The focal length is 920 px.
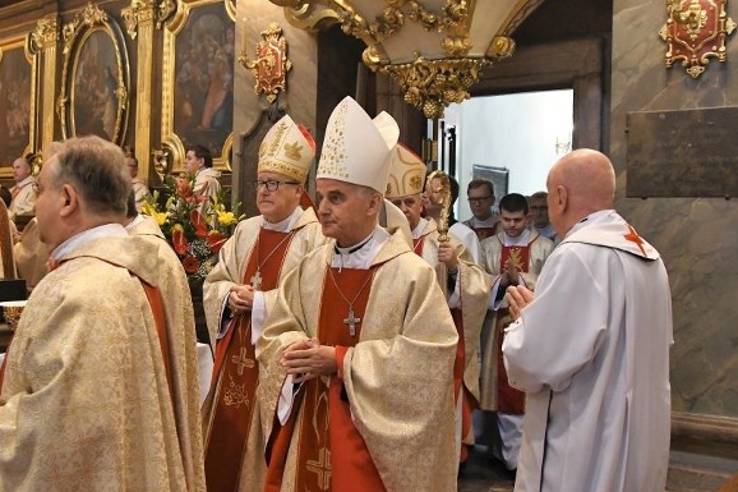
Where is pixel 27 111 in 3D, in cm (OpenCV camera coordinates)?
(-435, -171, 1155)

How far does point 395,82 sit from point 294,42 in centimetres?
96

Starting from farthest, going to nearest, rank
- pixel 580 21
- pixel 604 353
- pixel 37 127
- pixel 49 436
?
pixel 37 127 > pixel 580 21 > pixel 604 353 > pixel 49 436

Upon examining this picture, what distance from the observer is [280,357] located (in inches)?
131

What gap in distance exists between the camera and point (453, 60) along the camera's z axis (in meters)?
5.88

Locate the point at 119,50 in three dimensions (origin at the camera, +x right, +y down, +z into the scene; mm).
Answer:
(-2732, -2138, 9976)

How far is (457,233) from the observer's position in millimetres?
6326

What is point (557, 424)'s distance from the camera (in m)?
2.93

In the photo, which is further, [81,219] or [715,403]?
[715,403]

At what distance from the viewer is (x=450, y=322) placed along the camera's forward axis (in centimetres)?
320

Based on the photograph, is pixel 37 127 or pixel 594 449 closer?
pixel 594 449

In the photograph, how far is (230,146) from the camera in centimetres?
866

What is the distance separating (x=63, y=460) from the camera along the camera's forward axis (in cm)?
218

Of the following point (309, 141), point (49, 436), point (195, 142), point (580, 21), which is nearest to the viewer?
point (49, 436)

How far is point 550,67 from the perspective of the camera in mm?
6986

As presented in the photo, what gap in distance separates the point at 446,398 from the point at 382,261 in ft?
1.74

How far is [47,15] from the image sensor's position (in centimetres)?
1097

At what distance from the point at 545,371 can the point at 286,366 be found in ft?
2.88

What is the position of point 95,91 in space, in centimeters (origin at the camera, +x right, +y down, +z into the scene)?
(-313, -177, 1042)

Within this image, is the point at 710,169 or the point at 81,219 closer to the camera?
the point at 81,219

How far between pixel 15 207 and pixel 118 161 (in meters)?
7.86

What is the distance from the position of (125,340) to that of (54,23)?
9.58 m

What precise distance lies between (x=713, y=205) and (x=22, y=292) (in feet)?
12.7
